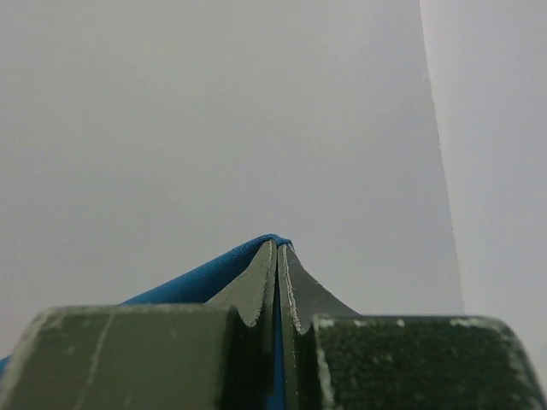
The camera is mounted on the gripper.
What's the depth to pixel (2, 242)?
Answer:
roughly 54 cm
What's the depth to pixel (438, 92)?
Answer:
roughly 55 cm
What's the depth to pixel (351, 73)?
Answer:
roughly 53 cm
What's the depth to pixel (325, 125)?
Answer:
roughly 54 cm
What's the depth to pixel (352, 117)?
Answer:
roughly 55 cm
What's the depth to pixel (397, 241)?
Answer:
roughly 62 cm
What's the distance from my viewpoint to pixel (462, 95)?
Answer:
roughly 49 cm
